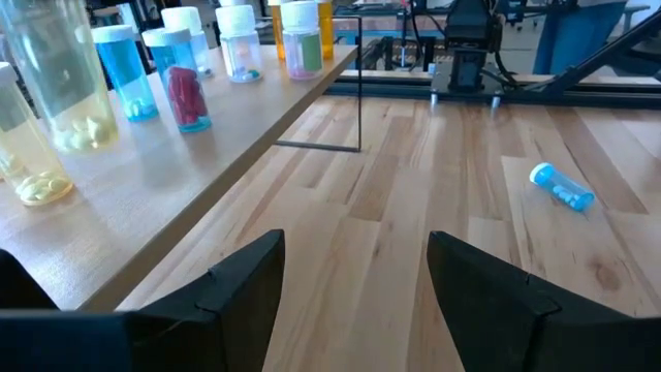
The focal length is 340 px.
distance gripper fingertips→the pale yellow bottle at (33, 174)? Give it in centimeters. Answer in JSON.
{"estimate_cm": 16.4}
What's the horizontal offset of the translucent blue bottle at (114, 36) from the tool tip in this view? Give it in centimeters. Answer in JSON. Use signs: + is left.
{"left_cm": 15.4}
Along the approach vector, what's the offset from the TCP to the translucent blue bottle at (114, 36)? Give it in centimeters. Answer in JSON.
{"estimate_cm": 14.1}
